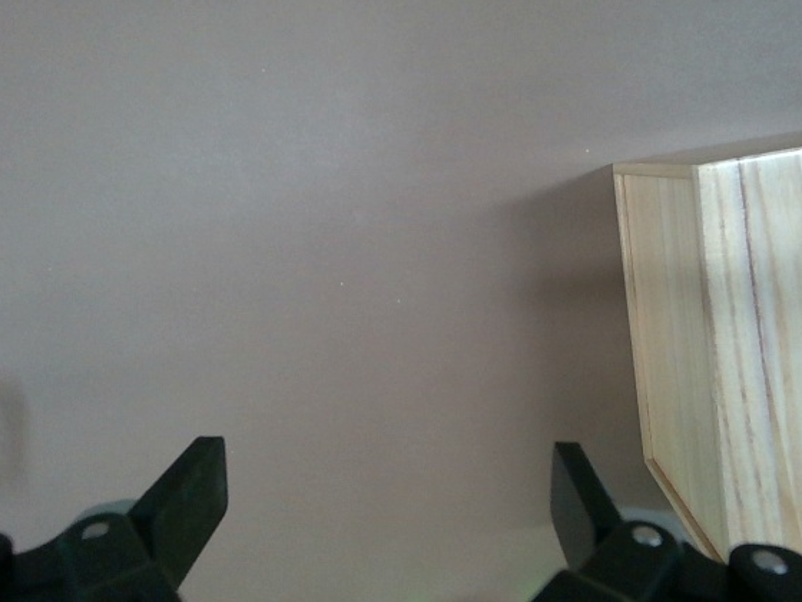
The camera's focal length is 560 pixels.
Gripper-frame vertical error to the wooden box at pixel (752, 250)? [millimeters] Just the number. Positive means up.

+53

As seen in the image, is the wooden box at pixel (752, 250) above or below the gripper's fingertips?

above

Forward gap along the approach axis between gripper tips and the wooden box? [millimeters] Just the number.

222

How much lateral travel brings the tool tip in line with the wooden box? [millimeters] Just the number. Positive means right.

+237

